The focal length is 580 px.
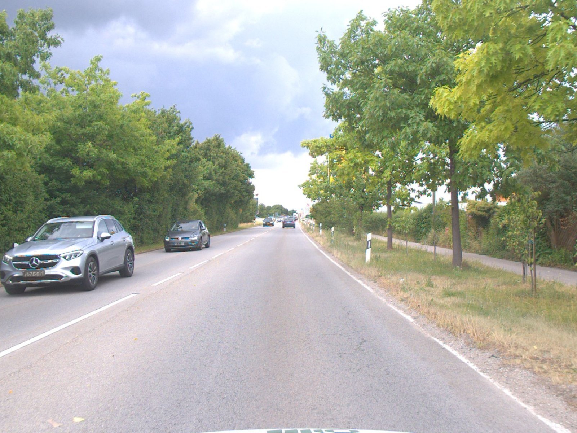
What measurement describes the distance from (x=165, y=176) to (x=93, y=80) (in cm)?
579

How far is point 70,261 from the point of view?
12638 millimetres

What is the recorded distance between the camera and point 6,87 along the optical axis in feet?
58.5

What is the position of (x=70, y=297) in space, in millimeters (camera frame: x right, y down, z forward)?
(-4283, 1507, 11387)

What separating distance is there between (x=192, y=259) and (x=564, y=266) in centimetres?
1275

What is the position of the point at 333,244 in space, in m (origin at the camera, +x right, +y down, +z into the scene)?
(2.09, 1.25, 26.99)

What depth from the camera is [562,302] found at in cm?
962

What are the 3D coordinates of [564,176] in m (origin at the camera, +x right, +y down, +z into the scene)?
(9.48, -1.30, 20.12)

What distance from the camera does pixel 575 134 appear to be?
934cm

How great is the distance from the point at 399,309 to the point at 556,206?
41.8 feet

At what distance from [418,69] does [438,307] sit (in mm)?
6333

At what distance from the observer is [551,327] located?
7395 mm

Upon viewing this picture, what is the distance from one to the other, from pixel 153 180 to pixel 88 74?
23.9 feet

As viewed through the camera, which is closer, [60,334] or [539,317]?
[60,334]

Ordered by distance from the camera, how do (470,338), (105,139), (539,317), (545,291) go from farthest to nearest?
(105,139) > (545,291) > (539,317) > (470,338)

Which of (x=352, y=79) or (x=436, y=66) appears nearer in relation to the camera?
(x=436, y=66)

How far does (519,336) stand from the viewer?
6.86 m

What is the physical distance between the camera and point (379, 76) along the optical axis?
1431 centimetres

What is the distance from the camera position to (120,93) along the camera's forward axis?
2863 centimetres

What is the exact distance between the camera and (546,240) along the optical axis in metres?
22.3

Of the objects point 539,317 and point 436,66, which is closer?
point 539,317

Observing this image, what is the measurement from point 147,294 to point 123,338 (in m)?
4.07

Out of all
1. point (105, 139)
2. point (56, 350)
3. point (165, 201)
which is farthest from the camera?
point (165, 201)
